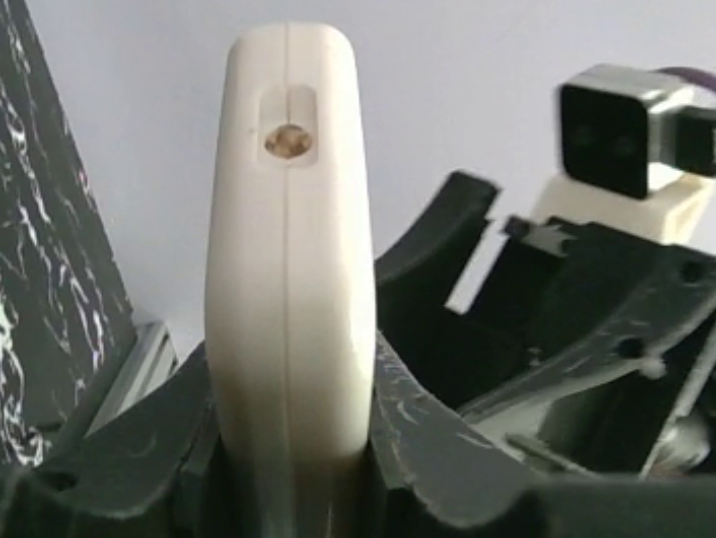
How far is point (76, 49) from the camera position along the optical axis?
71.5 centimetres

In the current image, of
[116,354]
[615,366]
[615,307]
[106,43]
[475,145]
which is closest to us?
[615,366]

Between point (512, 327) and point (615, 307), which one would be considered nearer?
point (615, 307)

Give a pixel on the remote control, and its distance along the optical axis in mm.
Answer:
[289, 271], 74 mm

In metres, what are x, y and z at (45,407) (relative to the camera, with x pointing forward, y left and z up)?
(0.507, 0.204, -0.090)

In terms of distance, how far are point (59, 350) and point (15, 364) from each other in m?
0.07

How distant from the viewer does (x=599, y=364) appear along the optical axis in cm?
23.4

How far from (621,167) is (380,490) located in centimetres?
24.2

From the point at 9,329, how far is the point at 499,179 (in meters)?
0.48

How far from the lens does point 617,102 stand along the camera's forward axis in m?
0.28

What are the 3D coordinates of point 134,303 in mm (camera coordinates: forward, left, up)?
(795, 228, -35)

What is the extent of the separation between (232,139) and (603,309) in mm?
214

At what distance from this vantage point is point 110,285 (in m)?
0.69

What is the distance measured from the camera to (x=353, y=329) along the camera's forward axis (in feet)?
0.25

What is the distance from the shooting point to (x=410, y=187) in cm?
78.2

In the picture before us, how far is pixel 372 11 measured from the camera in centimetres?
72.5

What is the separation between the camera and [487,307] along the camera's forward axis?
0.31 metres

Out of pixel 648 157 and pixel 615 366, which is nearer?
pixel 615 366
